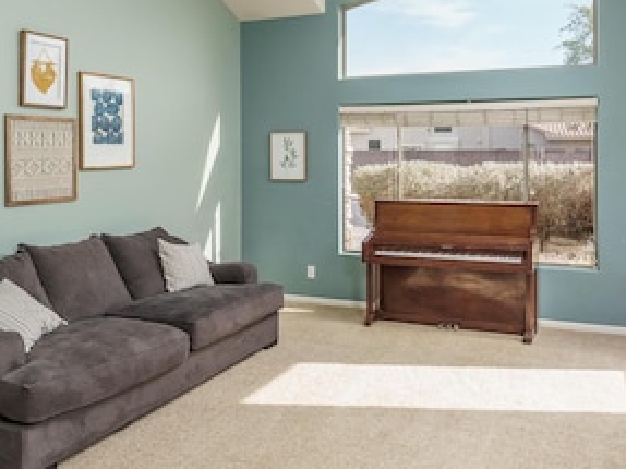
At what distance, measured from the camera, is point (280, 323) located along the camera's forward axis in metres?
5.62

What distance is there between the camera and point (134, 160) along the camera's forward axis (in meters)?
5.16

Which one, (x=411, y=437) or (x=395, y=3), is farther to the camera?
(x=395, y=3)

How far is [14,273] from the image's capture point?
386 centimetres

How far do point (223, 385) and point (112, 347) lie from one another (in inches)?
37.5

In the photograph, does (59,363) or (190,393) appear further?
(190,393)

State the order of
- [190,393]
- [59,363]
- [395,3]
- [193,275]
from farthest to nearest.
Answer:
[395,3], [193,275], [190,393], [59,363]

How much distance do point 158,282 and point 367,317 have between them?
5.86ft

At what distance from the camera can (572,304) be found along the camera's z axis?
17.8 feet

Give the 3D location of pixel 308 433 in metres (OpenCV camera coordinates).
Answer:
(-0.02, 0.99, 3.51)

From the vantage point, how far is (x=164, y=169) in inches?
218

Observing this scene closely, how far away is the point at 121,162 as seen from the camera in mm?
5022

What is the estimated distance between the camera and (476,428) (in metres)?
3.54

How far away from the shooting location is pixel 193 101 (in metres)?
5.82

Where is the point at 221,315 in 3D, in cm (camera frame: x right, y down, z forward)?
(-57, 48, 422)

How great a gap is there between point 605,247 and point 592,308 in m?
0.51

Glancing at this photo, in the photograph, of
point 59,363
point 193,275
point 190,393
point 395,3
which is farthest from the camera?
point 395,3

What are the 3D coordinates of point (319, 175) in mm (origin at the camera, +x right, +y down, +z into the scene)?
(70, -586, 6283)

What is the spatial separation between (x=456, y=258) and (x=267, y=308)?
1540 millimetres

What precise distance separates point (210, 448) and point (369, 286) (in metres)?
2.49

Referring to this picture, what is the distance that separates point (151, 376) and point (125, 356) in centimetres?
25

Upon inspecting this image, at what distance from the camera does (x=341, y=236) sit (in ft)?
20.6

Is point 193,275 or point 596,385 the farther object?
point 193,275
